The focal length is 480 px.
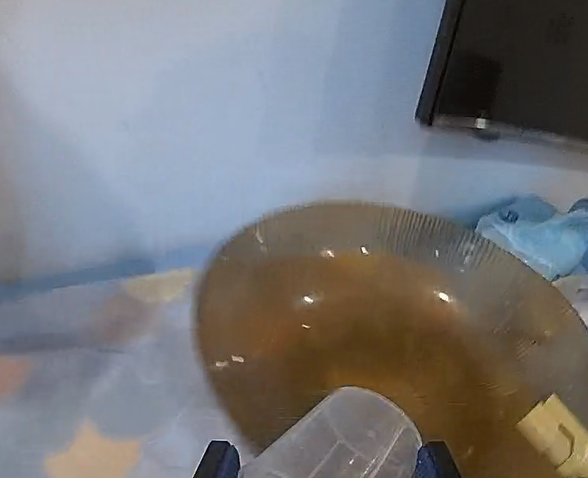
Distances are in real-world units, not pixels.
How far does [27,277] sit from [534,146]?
0.533 m

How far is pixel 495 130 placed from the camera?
325 mm

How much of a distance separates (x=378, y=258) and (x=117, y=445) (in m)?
0.221

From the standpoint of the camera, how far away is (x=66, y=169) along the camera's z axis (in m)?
0.329

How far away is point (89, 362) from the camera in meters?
0.289

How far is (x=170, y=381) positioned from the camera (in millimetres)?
294

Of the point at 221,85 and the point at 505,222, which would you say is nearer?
the point at 221,85

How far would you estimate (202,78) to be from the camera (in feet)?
1.104

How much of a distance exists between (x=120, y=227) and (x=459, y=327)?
282 mm

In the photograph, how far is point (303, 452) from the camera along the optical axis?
5.47 inches

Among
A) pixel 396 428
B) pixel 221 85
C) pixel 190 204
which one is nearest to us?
pixel 396 428

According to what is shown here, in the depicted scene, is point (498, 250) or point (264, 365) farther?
point (498, 250)

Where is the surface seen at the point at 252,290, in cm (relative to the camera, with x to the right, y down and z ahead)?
(-2.6, 3.2, 30.1)

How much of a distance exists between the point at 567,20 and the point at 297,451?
0.341 meters

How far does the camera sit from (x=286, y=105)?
0.375 meters

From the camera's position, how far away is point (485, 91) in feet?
0.998

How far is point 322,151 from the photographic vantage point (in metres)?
0.412

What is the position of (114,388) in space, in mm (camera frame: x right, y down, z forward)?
(-116, 91, 282)

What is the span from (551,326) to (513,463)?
124 millimetres

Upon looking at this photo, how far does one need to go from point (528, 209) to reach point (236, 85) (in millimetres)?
332

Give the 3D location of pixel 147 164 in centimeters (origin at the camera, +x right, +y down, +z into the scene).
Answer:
(-11.1, -6.0, 35.6)

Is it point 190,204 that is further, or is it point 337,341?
point 190,204

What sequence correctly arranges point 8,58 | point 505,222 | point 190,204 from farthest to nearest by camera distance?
1. point 505,222
2. point 190,204
3. point 8,58
